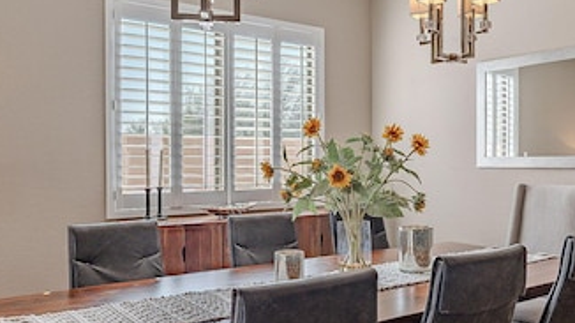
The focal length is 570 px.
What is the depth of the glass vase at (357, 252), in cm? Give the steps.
Opposite edges: (346, 220), (346, 270)
True size ≈ 21.1 cm
Apparent size = 270 − 220 = 50 px
Depth = focal length × true size ÷ apparent size = 570 × 21.1 ÷ 50 = 240.5 cm
